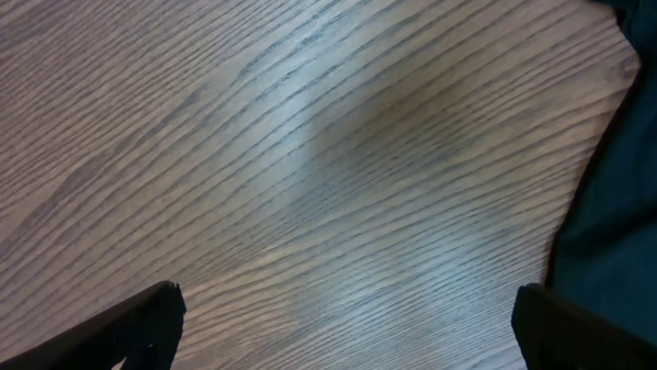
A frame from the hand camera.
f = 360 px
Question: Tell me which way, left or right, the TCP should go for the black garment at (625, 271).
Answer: right

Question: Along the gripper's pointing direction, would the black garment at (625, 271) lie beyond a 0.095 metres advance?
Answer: yes

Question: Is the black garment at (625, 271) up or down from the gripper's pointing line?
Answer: down

